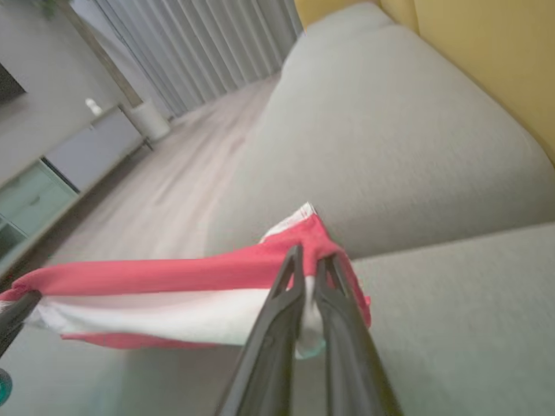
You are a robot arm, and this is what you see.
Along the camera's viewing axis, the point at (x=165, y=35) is 133.0 inches out.
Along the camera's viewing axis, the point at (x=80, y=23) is 111.5 inches out.
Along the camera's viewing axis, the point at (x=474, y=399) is 5.9 inches out.
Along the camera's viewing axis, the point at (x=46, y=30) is 105.6 inches out.
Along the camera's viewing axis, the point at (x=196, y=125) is 118.6 inches out.
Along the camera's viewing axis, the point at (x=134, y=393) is 10.7 inches out.
